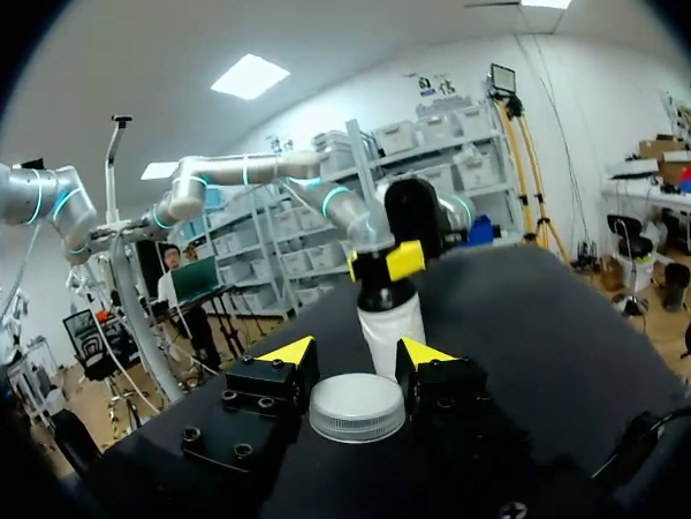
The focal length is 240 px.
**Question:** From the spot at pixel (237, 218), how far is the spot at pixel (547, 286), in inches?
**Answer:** 123.4 inches

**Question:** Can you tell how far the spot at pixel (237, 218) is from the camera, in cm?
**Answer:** 286.8 centimetres

